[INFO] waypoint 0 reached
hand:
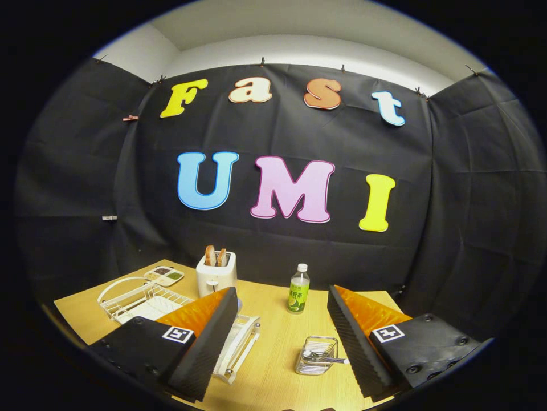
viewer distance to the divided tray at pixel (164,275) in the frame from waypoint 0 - 0.643 m.
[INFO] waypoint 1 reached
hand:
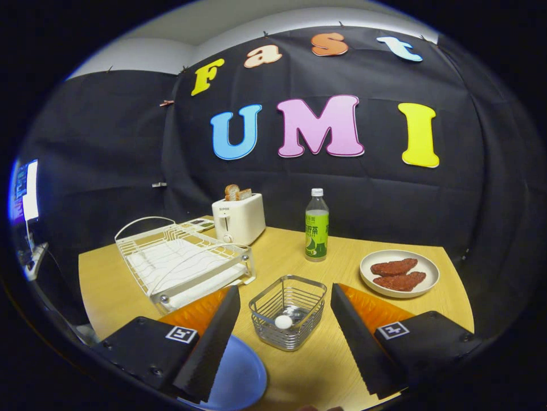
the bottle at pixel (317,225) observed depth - 0.433 m.
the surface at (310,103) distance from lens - 0.628 m.
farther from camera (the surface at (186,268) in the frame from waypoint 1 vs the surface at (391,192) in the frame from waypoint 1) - The surface at (391,192) in the frame from waypoint 1.
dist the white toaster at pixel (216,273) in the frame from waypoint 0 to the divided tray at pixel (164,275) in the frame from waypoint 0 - 0.336 m.
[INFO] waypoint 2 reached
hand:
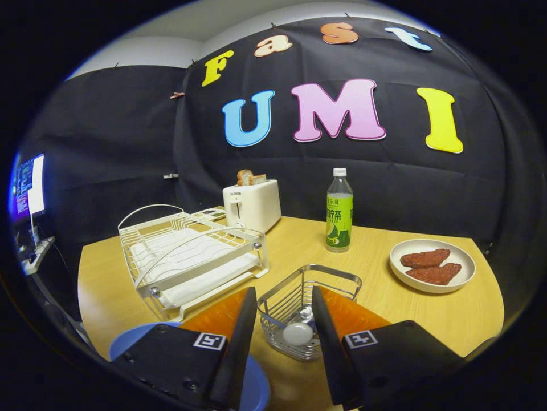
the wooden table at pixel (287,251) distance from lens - 0.430 m.
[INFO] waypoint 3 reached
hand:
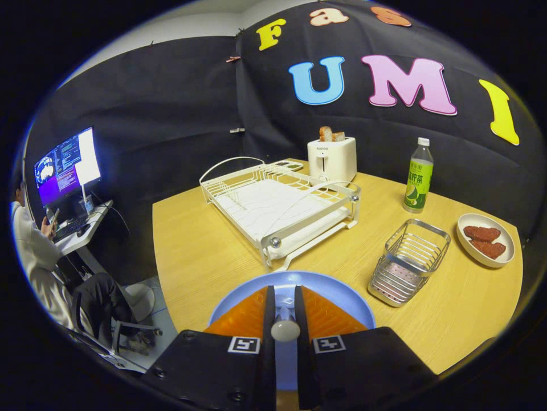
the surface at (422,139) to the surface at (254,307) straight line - 0.464 m.
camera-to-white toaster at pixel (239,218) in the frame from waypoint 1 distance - 0.537 m.
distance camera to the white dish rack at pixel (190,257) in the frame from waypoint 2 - 0.383 m.
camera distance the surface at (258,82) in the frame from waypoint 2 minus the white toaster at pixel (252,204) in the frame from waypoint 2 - 0.194 m.
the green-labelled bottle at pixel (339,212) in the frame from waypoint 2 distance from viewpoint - 0.369 m.
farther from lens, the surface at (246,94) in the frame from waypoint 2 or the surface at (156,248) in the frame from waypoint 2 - The surface at (246,94) in the frame from waypoint 2.
